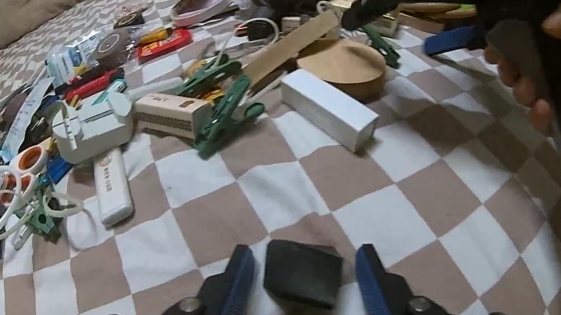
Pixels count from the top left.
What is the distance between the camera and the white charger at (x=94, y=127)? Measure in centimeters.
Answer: 14.7 centimeters from the camera.
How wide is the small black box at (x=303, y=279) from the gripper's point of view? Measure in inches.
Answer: Somewhere near 1.2 inches.
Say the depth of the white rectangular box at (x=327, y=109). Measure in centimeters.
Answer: The depth is 15.5 centimeters.
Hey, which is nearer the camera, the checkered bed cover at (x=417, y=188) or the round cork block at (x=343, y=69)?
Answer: Pretty sure it's the checkered bed cover.
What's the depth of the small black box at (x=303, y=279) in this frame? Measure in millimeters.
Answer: Depth: 98 millimeters.
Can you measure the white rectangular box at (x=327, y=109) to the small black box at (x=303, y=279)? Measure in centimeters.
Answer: I'd say 9.7 centimeters.
